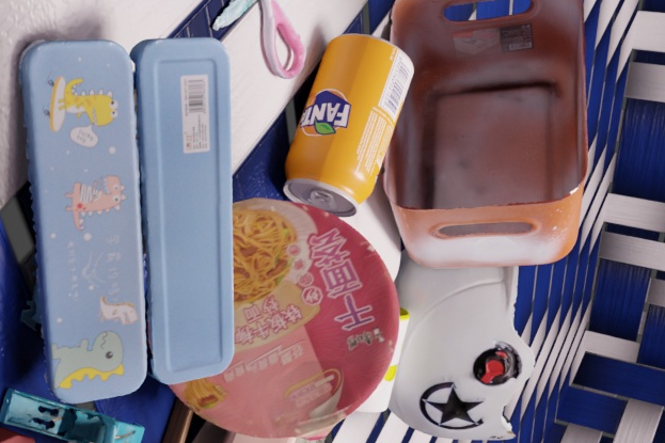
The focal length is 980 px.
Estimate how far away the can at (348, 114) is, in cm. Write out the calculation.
Opposite edges: (377, 37), (318, 208)
Real size ≈ 15.6 cm
Size in pixels = sqrt((377 - 318)^2 + (208 - 37)^2) = 181 px
Depth = focal length * real size / size in pixels = 980 * 15.6 / 181 = 84.5 cm
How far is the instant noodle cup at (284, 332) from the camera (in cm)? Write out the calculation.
Opposite edges: (331, 214), (253, 437)
Real size ≈ 17.5 cm
Size in pixels = sqrt((331 - 253)^2 + (437 - 214)^2) = 236 px
Depth = focal length * real size / size in pixels = 980 * 17.5 / 236 = 72.7 cm
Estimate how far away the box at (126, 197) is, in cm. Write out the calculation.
Opposite edges: (103, 40), (124, 396)
Real size ≈ 20.9 cm
Size in pixels = sqrt((124 - 103)^2 + (396 - 40)^2) = 357 px
Depth = focal length * real size / size in pixels = 980 * 20.9 / 357 = 57.4 cm
